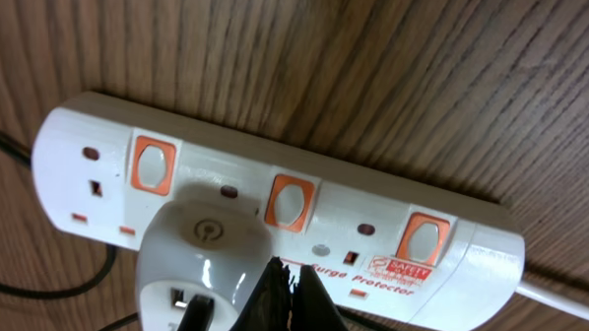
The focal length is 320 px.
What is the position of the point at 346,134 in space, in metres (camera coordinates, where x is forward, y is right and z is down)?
(0.128, 0.021, -0.012)

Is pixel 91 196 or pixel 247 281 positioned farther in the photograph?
pixel 91 196

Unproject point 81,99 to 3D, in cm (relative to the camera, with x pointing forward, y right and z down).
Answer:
(12.5, -8.4, -2.6)

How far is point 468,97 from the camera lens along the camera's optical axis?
0.113 meters

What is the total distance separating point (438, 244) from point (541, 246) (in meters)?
0.064

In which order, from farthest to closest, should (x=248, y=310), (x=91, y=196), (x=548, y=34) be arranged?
(x=91, y=196) → (x=548, y=34) → (x=248, y=310)

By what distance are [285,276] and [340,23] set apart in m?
0.081

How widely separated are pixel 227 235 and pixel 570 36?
0.422ft

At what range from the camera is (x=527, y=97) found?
110mm

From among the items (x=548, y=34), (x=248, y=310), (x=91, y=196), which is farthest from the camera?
(x=91, y=196)

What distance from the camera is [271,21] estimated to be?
108 millimetres

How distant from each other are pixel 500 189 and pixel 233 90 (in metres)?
0.118

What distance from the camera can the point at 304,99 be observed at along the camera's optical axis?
0.400 feet

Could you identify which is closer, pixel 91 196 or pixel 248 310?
pixel 248 310

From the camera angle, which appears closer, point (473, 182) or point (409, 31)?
point (409, 31)

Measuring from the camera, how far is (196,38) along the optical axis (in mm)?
115

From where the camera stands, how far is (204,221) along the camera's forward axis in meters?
0.112

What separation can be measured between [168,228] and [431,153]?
10.3 centimetres

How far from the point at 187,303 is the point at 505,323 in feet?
0.591

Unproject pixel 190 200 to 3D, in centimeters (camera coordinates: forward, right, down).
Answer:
(12.2, -3.9, 1.3)

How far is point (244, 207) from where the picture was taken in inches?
4.87

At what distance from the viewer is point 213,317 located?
0.352 feet

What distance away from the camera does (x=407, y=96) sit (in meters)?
0.116
